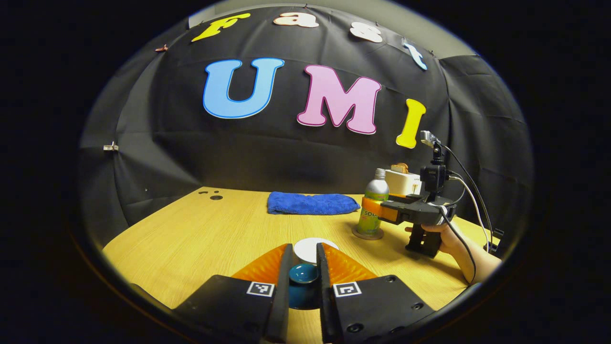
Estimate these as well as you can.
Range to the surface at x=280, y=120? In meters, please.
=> 0.562 m
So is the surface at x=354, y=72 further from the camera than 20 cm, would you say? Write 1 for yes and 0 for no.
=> 1
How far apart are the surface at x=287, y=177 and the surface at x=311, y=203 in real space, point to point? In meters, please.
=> 0.194 m
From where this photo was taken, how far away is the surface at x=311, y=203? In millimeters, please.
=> 535 mm
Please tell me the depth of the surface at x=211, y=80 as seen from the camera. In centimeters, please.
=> 42.1 cm
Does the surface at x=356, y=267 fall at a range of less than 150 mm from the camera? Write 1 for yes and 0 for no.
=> 1
